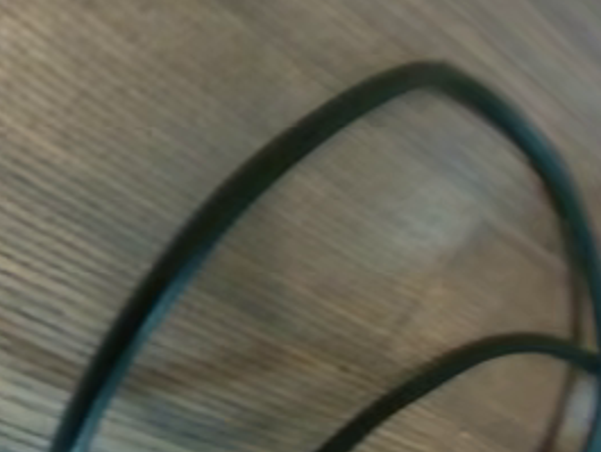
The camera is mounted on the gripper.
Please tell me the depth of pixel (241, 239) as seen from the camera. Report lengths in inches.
6.5 inches.
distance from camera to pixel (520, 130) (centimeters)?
19.8 centimeters.
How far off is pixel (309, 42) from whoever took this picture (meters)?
0.158 meters.
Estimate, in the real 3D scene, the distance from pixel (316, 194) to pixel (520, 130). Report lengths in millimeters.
60 millimeters.
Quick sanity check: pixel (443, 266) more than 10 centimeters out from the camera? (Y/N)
Y.
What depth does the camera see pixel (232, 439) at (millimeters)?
182 millimeters.
